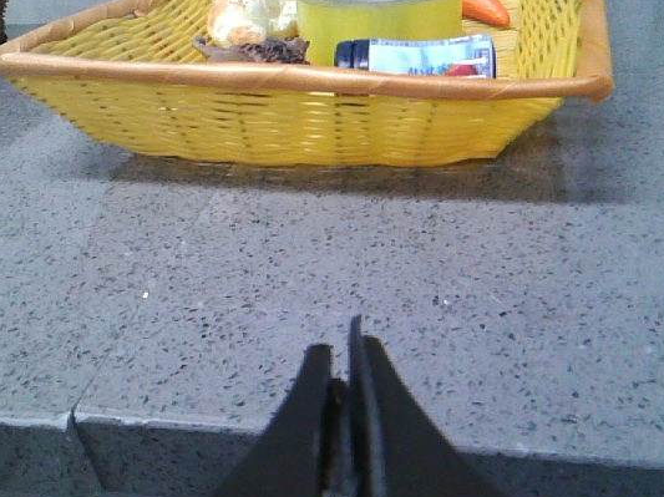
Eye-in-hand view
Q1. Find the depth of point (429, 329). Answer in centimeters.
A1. Roughly 21.6 cm.

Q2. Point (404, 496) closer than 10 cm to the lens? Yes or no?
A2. yes

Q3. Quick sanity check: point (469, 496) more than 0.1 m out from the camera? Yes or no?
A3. no

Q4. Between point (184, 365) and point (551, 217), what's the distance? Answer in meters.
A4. Roughly 0.165 m.

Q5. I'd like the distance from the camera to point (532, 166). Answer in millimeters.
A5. It's about 306 mm away.

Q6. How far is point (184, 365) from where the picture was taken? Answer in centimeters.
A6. Point (184, 365) sits about 21.1 cm away.

